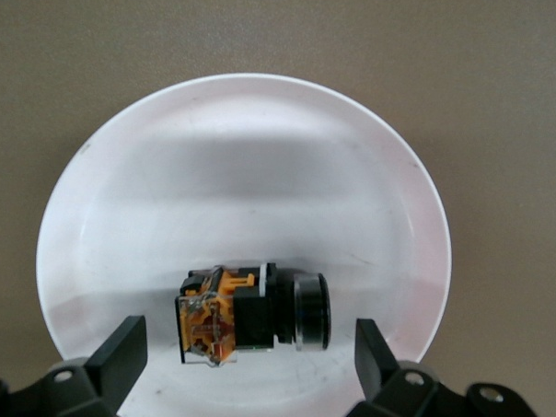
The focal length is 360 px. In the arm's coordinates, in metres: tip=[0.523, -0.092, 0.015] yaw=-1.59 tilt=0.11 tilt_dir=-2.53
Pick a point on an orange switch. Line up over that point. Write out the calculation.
Orange switch: pixel (252, 321)
Going straight down, the gripper lands at: (254, 327)
Offset right in the image ≈ -0.001 m
Offset up in the image ≈ 0.009 m
Image right, in the arm's axes = (cos(yaw), sin(yaw)) = (cos(-1.59), sin(-1.59)) = (-0.019, -1.000)
Image up, in the arm's axes = (-sin(yaw), cos(yaw)) = (1.000, -0.019)
Move = offset right * image right + offset up * image up = -0.001 * (-0.019, -1.000) + 0.009 * (1.000, -0.019) = (0.009, 0.001) m
New position = tip + move = (0.523, -0.092) + (0.009, 0.001) = (0.532, -0.091) m
Distance to move = sqrt(0.009^2 + 0.001^2) = 0.009 m
Already lined up (within 0.02 m)? 0.009 < 0.02, so yes
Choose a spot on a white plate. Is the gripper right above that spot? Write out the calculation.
White plate: pixel (239, 178)
Going straight down, the gripper lands at: (254, 327)
Offset right in the image ≈ -0.005 m
Offset up in the image ≈ 0.067 m
Image right, in the arm's axes = (cos(yaw), sin(yaw)) = (cos(-1.59), sin(-1.59)) = (-0.019, -1.000)
Image up, in the arm's axes = (-sin(yaw), cos(yaw)) = (1.000, -0.019)
Move = offset right * image right + offset up * image up = -0.005 * (-0.019, -1.000) + 0.067 * (1.000, -0.019) = (0.067, 0.004) m
New position = tip + move = (0.523, -0.092) + (0.067, 0.004) = (0.590, -0.088) m
Distance to move = sqrt(0.067^2 + 0.004^2) = 0.067 m
Lined up (within 0.02 m)? 0.067 >= 0.02, so no
